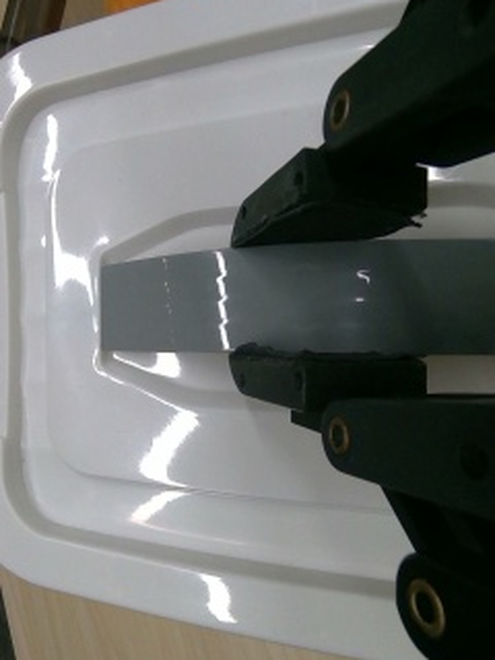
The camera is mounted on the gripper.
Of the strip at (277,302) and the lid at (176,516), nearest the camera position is the strip.
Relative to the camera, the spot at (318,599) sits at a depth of 112 millimeters.
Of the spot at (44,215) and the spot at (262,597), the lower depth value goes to the spot at (262,597).
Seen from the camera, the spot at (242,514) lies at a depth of 138 millimeters.
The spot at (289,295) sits 97 millimeters from the camera.
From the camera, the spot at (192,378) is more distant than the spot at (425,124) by 94 millimeters.
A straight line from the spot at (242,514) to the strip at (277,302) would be 76 millimeters long.
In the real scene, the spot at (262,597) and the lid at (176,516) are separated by 43 millimeters, point to point.
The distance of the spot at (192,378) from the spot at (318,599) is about 76 millimeters.
